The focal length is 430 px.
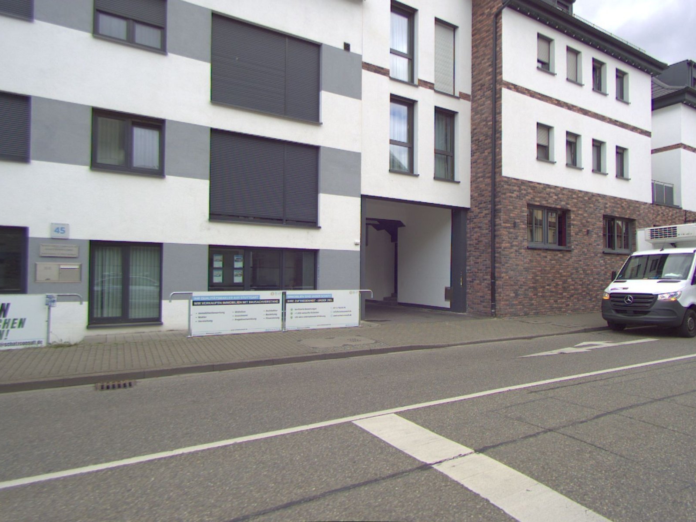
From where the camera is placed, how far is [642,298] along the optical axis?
1079cm

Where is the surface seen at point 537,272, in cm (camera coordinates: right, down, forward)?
(641, 39, 1434)

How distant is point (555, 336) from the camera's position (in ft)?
36.0

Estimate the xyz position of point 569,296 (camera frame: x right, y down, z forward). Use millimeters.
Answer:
(7970, 1218, 15292)

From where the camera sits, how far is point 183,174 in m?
10.1

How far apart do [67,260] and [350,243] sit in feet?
22.1

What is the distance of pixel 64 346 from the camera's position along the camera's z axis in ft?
29.1

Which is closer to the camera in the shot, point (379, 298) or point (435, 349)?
point (435, 349)

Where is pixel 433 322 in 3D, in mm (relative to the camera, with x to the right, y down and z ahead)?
(2470, 1702, 12377)

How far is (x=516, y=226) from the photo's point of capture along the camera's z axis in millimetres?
13973

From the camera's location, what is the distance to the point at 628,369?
22.6 ft

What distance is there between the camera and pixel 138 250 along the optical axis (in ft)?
32.2

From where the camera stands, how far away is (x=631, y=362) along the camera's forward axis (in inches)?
295

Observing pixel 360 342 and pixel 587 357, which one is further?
pixel 360 342

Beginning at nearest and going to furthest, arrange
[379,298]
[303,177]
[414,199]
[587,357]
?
1. [587,357]
2. [303,177]
3. [414,199]
4. [379,298]

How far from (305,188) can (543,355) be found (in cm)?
710

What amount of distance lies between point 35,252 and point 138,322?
2.40 metres

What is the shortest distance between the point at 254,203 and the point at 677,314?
1095 centimetres

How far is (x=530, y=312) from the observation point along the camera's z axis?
14115 mm

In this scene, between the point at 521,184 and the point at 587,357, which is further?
the point at 521,184

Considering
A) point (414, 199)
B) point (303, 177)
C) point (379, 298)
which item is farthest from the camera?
point (379, 298)

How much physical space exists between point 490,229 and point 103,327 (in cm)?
1096

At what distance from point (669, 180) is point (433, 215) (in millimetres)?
12825
